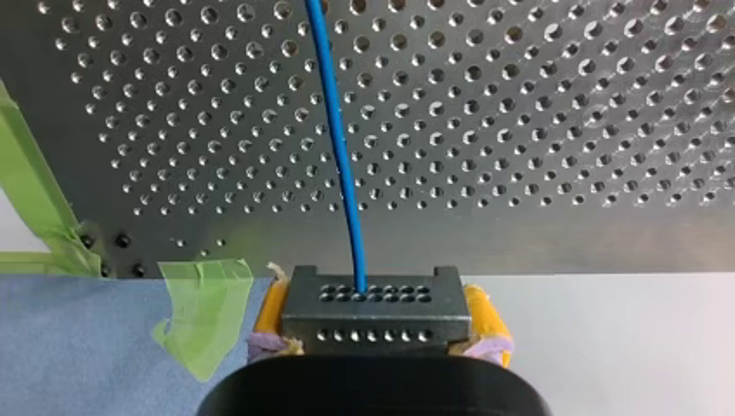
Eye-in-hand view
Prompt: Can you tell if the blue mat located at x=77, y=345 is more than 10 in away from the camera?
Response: yes

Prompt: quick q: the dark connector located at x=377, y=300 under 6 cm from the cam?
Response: no

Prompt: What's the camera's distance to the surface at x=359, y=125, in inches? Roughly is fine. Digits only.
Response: 12

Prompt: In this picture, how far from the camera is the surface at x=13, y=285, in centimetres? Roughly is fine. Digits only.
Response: 47

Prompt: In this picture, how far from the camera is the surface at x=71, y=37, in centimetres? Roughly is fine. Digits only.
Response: 29

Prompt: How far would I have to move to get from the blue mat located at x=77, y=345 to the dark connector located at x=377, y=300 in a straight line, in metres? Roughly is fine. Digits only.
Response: 0.50

